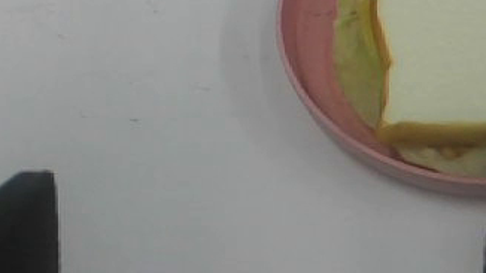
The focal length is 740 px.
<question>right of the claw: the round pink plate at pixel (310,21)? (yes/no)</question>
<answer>Yes.</answer>
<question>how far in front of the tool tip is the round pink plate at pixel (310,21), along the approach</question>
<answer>About 0.315 m.</answer>
